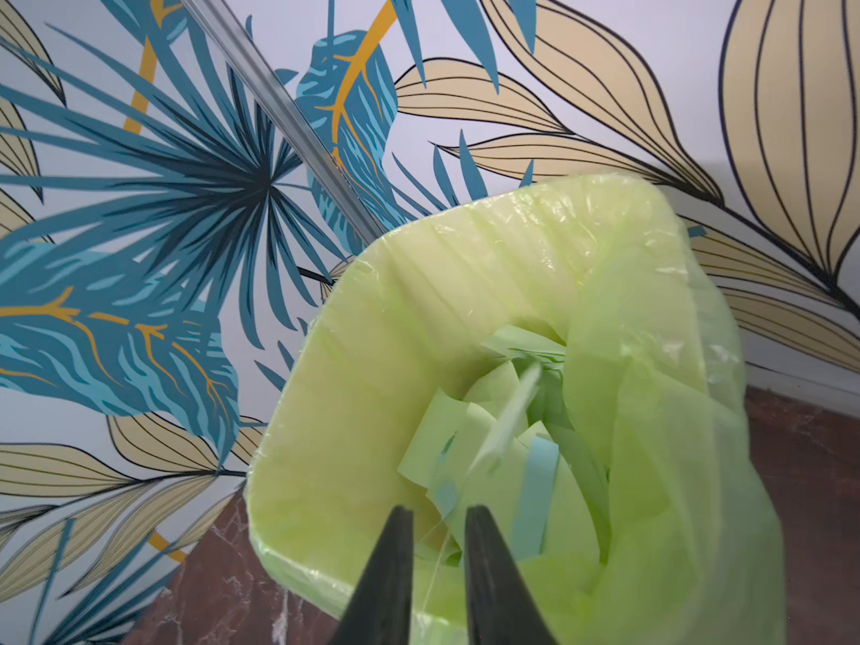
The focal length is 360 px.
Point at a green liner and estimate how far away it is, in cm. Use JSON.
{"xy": [672, 391], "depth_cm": 11.5}
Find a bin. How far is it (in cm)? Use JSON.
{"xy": [321, 424], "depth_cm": 22.5}
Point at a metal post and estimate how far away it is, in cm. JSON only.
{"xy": [287, 117], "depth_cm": 53.2}
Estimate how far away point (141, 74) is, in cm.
43.5
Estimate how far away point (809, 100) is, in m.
0.202
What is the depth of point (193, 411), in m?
0.561
